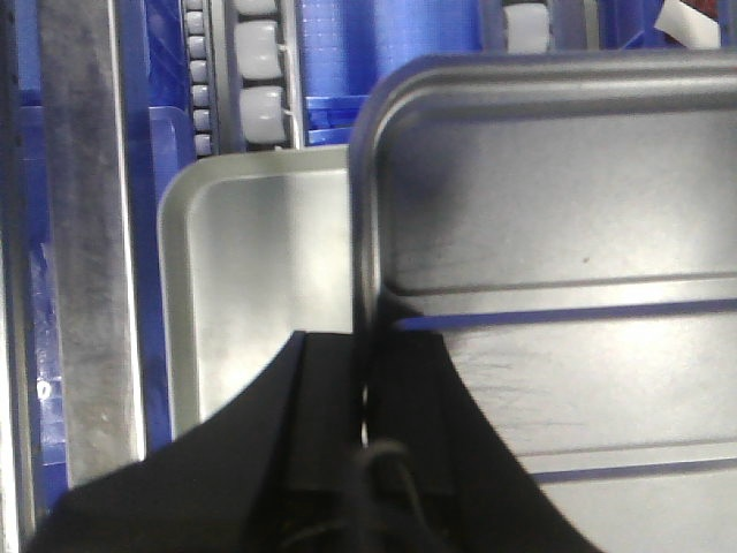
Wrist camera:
**Question:** The point at (x=243, y=513) further away than the tray at (x=553, y=278)? Return a boolean.
**Answer:** False

**Question:** please estimate depth for the point at (x=729, y=262)
Use centimeters.
**Answer:** 13.4 cm.

**Question:** Tell me the distance from the viewpoint to the point at (x=721, y=236). Use centimeters.
**Answer:** 13.0 cm.

**Question:** Is the camera more than 60 cm away from the point at (x=184, y=236)? Return a boolean.
**Answer:** False

**Question:** What's the z-distance of the point at (x=486, y=456) from the camera? Use centimeters.
**Answer:** 7.6 cm.

**Question:** The point at (x=729, y=262) is how far from the tray at (x=553, y=278)? Use centimeters.
**Answer:** 4.4 cm.

**Question:** What depth does the camera see the point at (x=559, y=504) at? Use centimeters.
**Answer:** 14.5 cm.

**Question:** Give me the range from the camera to the point at (x=114, y=68). Use centimeters.
**Answer:** 27.1 cm.

